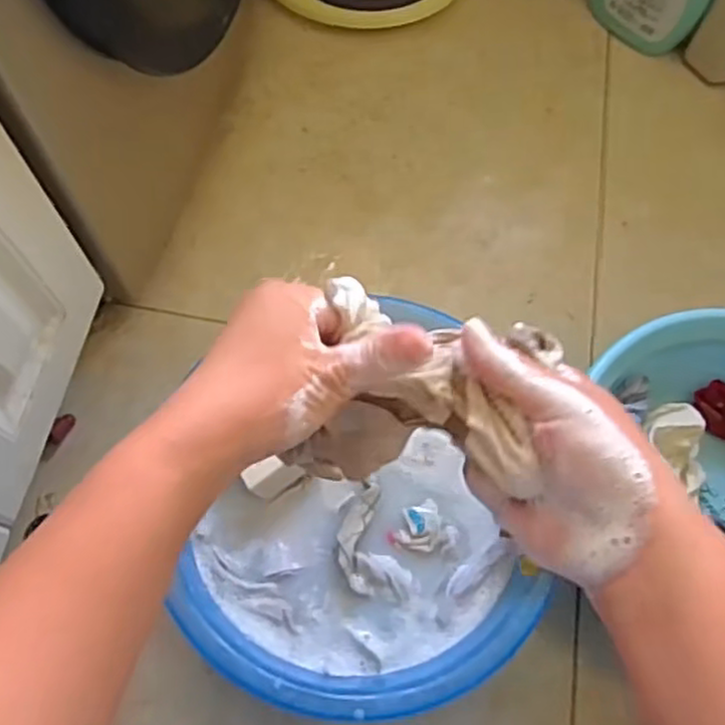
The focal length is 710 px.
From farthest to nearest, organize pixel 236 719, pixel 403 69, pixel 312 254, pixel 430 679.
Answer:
pixel 403 69, pixel 312 254, pixel 236 719, pixel 430 679

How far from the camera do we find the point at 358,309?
321 mm

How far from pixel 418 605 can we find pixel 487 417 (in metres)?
0.395

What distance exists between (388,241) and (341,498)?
349mm

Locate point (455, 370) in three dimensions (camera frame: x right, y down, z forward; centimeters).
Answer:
(4.0, 0.3, 30.7)

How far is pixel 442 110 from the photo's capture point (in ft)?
3.063

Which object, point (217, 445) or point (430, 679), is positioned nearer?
point (217, 445)

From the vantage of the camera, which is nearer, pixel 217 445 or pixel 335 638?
pixel 217 445

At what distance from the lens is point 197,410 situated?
0.274 m

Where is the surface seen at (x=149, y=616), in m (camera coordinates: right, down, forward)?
(-0.079, 0.093, 0.268)

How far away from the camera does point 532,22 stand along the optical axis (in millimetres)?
1015

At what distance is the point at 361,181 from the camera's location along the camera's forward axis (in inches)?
35.65

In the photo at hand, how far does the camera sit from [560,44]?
101.3 cm

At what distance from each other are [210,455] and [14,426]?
1.287ft

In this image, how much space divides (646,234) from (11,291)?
0.723 m

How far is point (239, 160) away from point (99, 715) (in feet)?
2.527

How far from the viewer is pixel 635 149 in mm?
943

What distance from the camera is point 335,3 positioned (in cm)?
102.4

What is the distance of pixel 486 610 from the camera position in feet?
2.119

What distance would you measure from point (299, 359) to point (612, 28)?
956mm

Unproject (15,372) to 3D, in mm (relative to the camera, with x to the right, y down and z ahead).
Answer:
(-287, 7, 587)

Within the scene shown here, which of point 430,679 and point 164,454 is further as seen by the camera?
point 430,679

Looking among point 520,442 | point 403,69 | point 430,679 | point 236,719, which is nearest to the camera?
point 520,442
